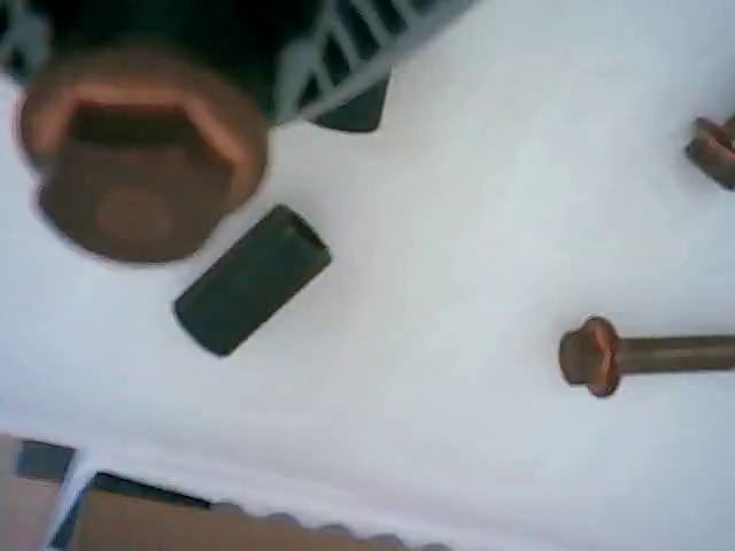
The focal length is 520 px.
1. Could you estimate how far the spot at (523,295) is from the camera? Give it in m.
0.221
